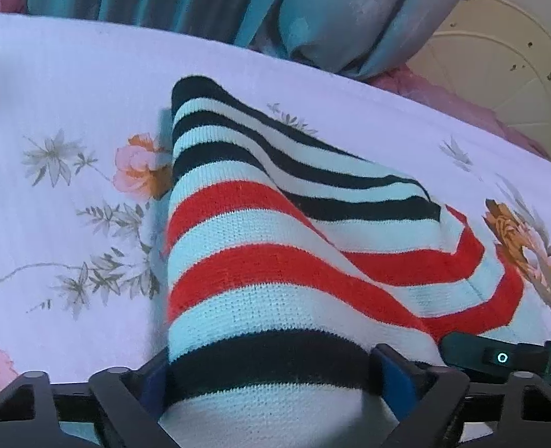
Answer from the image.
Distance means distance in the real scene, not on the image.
straight-line distance the point at (504, 82) to the point at (124, 46) - 1875 mm
camera range to the point at (446, 38) - 1386 mm
the point at (113, 397) camera range - 79 mm
